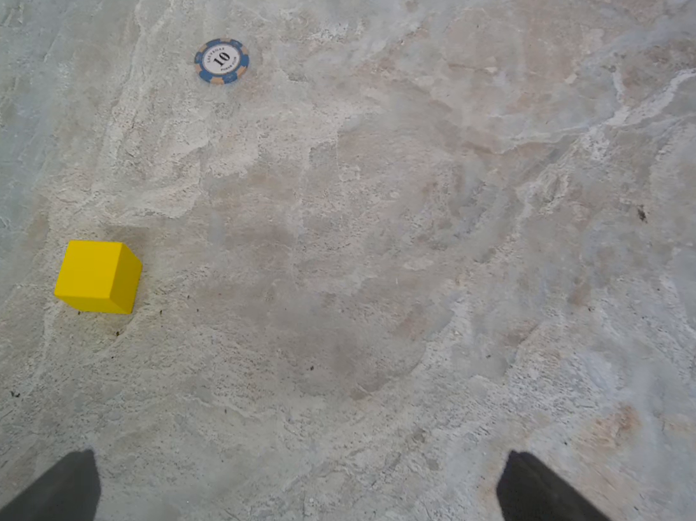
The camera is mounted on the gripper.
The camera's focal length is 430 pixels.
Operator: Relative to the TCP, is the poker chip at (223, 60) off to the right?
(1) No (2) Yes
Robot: 1
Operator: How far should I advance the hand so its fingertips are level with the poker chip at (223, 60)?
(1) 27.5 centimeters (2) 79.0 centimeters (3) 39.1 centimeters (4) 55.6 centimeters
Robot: 1
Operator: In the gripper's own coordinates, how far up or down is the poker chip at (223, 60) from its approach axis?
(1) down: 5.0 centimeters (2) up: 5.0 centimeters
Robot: 2
